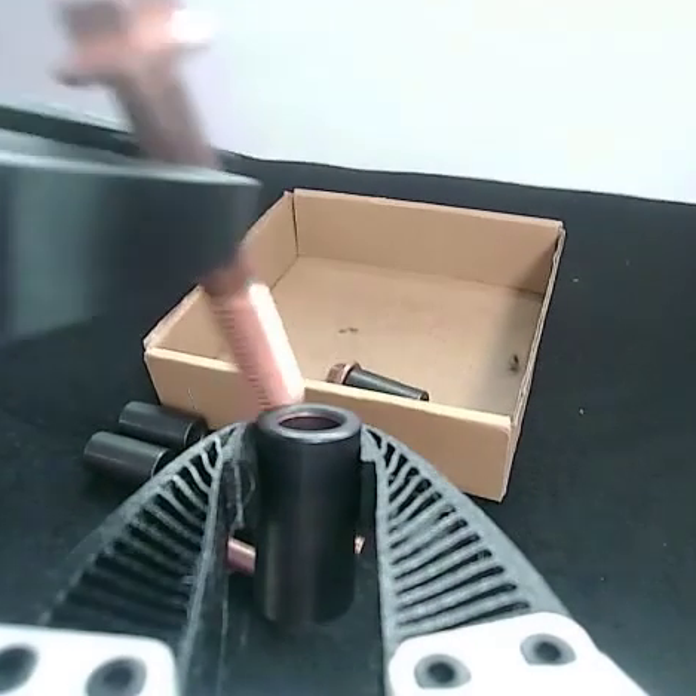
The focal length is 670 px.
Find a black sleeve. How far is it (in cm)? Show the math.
Pixel: (307, 503)
Edge pixels: (305, 404), (308, 623)
Size in pixels = √((308 - 305)² + (623 - 404)²) = 219 px
True size ≈ 4.0 cm
Distance = focal length · true size / size in pixels = 670 · 4.0 / 219 = 12.2 cm
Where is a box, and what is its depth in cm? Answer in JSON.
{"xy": [478, 431], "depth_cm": 24.8}
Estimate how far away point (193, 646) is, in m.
0.08
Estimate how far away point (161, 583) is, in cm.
9.0
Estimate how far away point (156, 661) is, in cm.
7.4
